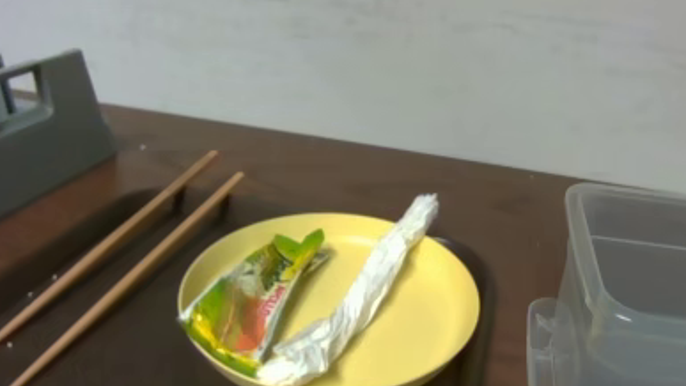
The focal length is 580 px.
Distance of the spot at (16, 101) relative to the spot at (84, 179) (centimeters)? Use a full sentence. Measured in 3D, the distance from the spot at (84, 179) to the spot at (16, 101) is 7.8 centimetres.
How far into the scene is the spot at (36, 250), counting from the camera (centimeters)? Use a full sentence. The distance from the camera to the spot at (36, 250) is 42.5 centimetres.
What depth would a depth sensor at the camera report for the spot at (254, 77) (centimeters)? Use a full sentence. By my estimate, the spot at (254, 77) is 63.9 centimetres from the camera.
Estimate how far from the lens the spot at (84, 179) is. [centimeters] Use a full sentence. In camera coordinates, the spot at (84, 179) has a depth of 53.3 centimetres.
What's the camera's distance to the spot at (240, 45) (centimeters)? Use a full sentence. The estimated depth of the spot at (240, 45) from the camera is 62.9 centimetres.
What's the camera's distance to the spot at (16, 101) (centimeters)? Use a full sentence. The distance between the lens and the spot at (16, 101) is 49.3 centimetres.
